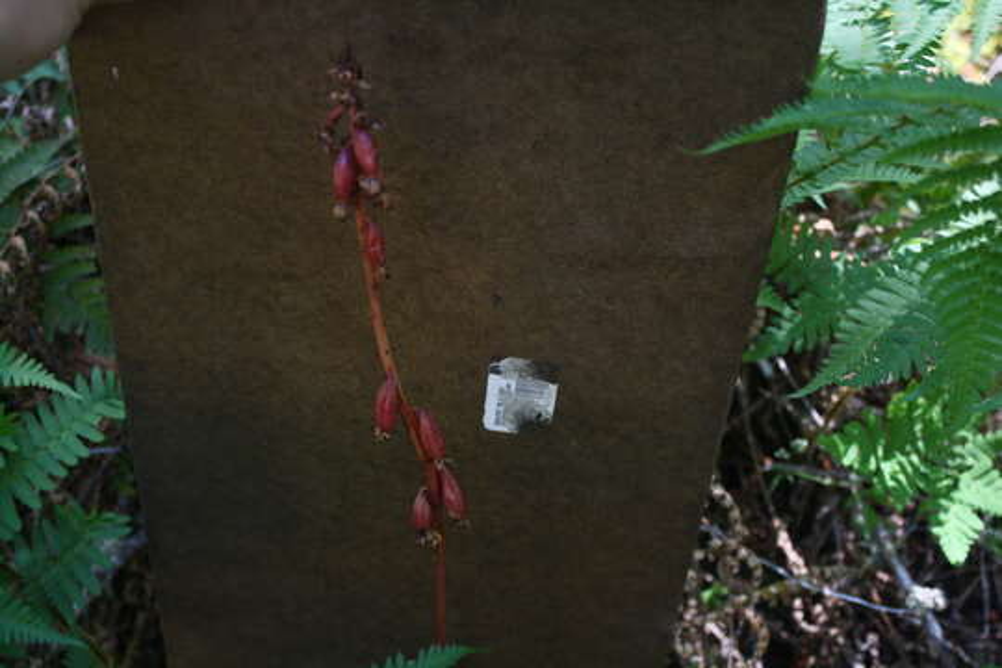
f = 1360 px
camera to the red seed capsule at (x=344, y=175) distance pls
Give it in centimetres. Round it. 42 cm
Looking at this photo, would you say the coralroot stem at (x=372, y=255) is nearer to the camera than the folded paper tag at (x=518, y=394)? yes
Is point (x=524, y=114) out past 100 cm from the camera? no
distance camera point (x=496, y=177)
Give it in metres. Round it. 0.48 m
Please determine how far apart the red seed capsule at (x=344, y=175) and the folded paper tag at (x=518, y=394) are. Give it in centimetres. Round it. 15 cm
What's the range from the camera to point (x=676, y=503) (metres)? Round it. 0.57 m
